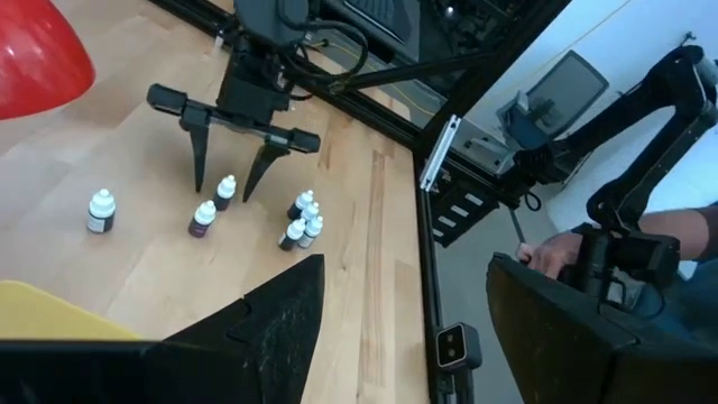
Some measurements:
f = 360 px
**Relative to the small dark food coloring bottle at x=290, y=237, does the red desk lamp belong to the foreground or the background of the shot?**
The foreground.

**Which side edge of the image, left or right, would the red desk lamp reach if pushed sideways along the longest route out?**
Right.

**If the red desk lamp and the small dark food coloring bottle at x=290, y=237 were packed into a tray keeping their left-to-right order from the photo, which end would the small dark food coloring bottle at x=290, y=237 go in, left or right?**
Right.

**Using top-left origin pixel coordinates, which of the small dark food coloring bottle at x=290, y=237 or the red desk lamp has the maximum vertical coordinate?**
The small dark food coloring bottle.

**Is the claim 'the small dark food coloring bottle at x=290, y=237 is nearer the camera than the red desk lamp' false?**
Yes.

